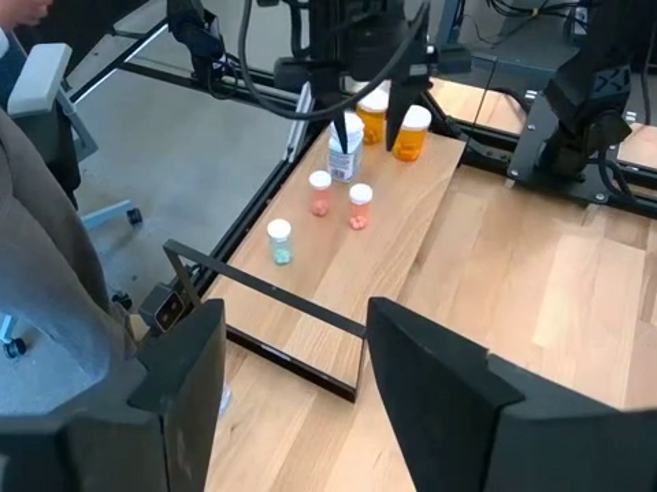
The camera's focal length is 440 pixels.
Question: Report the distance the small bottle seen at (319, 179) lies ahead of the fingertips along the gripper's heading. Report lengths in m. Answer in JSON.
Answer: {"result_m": 0.441}

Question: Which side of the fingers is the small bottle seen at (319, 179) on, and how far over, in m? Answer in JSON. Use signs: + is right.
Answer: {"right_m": 0.058}

